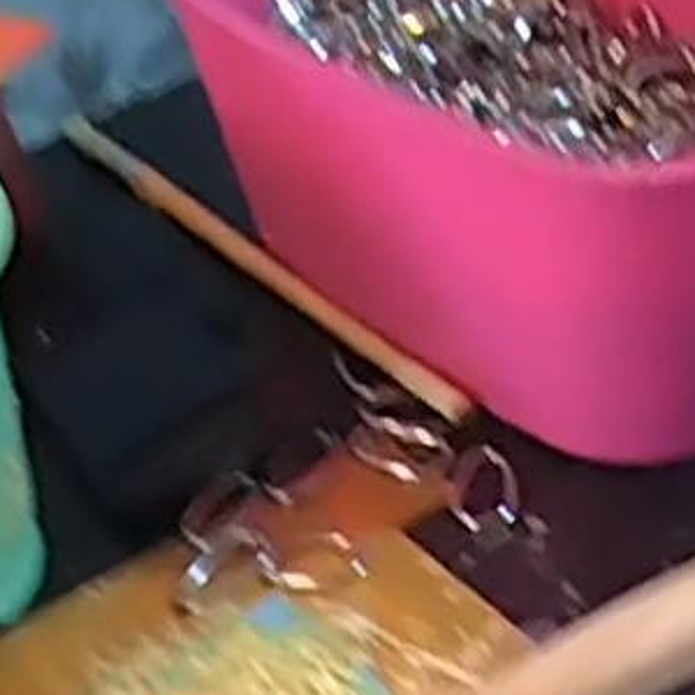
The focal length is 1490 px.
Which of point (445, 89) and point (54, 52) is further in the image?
point (54, 52)

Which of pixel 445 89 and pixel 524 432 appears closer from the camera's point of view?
pixel 524 432

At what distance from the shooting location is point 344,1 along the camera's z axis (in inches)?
23.12

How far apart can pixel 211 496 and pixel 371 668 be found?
0.086 meters

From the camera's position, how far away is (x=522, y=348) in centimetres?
45.3

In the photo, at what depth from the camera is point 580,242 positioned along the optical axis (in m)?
0.408

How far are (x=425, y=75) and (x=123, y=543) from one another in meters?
0.210

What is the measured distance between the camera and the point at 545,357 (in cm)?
45.1

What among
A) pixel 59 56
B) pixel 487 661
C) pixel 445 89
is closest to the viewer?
pixel 487 661

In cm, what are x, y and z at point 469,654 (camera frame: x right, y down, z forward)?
(3.5, 8.8, 42.1)

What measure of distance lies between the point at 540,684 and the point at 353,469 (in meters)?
0.291

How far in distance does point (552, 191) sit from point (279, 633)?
0.491ft

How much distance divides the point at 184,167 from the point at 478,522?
0.243 metres

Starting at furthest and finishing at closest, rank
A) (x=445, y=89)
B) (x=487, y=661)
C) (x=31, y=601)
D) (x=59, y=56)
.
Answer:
(x=59, y=56)
(x=445, y=89)
(x=31, y=601)
(x=487, y=661)

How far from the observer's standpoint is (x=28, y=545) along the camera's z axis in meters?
0.460

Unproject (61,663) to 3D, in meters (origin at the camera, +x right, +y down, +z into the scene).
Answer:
(-0.084, 0.093, 0.440)

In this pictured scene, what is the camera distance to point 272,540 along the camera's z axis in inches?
18.47

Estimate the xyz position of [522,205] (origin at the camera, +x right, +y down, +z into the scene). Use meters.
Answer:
(0.048, -0.038, 0.407)

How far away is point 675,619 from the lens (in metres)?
0.189

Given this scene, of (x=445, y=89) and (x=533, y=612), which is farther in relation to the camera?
(x=445, y=89)

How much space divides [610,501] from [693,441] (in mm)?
32

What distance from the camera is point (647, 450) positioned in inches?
18.28

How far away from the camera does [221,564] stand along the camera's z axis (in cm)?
46.1
